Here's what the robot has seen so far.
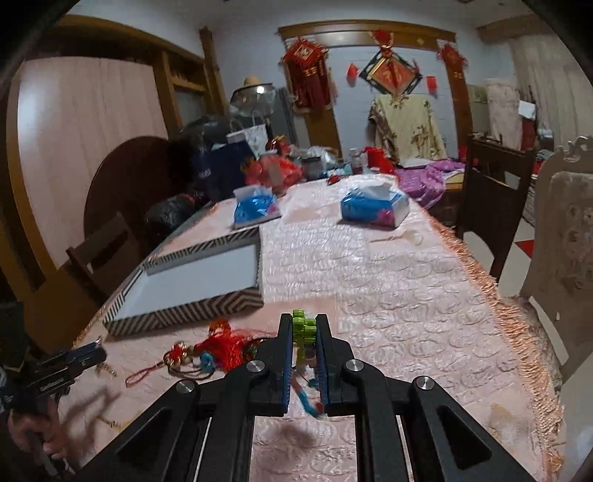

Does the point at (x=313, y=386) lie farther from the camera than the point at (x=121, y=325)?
No.

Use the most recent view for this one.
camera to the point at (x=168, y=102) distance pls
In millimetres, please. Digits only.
1344

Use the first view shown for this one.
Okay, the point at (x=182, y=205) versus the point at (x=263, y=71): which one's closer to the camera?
point at (x=182, y=205)

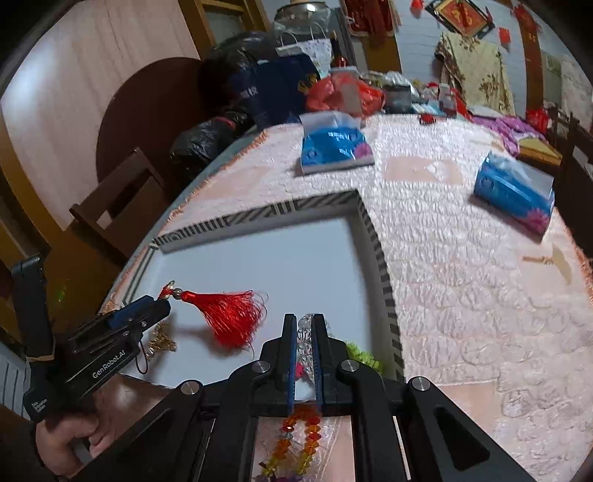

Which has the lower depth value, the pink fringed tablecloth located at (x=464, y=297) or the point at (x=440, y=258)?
pink fringed tablecloth located at (x=464, y=297)

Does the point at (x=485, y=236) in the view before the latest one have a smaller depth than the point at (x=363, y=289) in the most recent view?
No.

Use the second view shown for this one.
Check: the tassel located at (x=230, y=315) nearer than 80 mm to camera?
No.

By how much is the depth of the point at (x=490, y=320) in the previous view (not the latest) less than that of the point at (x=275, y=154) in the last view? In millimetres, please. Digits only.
304

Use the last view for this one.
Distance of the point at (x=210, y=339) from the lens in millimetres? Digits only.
221

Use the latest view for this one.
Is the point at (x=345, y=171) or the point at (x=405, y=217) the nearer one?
point at (x=405, y=217)

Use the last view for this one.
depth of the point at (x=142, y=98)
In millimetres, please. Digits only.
676

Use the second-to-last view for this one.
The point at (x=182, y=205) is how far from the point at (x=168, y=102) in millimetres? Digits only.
1211

